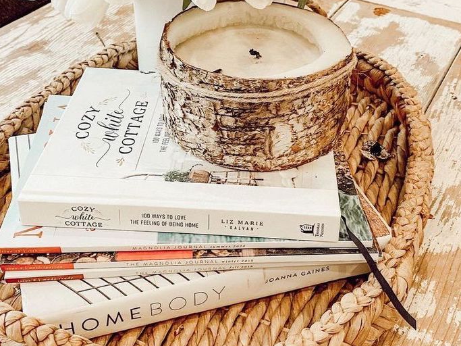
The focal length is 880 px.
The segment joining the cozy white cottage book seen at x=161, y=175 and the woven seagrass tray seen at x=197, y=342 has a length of twelve centimetres.
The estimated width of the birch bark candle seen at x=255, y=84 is fourteen centimetres.
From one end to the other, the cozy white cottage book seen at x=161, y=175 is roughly twenty-two centimetres.
